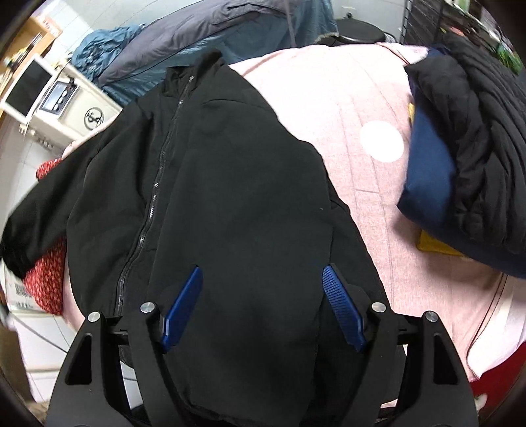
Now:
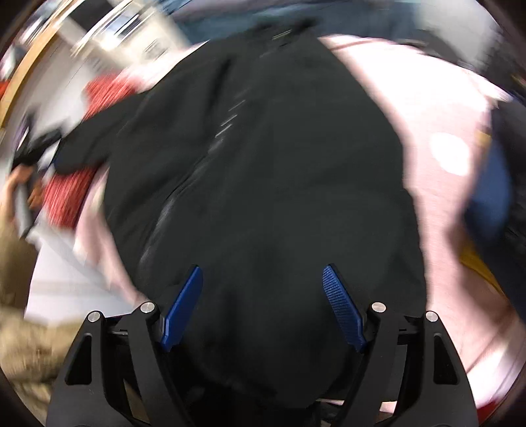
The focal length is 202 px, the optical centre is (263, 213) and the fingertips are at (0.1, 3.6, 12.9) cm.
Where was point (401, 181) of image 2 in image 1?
[328, 195]
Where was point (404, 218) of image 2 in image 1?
[341, 230]
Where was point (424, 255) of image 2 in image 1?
[374, 258]
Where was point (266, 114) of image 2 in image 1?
[188, 168]
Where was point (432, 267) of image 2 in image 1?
[387, 267]
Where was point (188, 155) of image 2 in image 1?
[132, 228]
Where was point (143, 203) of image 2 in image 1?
[103, 284]
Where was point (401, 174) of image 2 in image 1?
[327, 188]
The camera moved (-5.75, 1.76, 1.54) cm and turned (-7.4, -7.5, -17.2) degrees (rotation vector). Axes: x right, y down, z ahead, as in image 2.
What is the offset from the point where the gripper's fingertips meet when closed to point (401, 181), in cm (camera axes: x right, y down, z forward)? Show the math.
Match in image 1: (328, 195)
Lens distortion: too large to triangulate
Depth ≈ 21.3 cm
Right of the camera ≈ 17.7 cm
Down from the camera ≈ -4.0 cm
Offset = (right, down, depth) − fingertips = (17.7, -4.0, 21.3) − (0.1, 3.6, 12.9) = (17.6, -7.6, 8.4) cm
Between the fingers? no
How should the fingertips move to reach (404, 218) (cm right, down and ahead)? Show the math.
Match in image 1: (341, 230)
Lens distortion: too large to triangulate
Depth ≈ 21.0 cm
Right of the camera ≈ 17.8 cm
Down from the camera ≈ 0.7 cm
Offset = (right, down, depth) − fingertips = (17.8, 0.7, 21.0) − (0.1, 3.6, 12.9) = (17.7, -2.9, 8.1) cm
Between the fingers? no
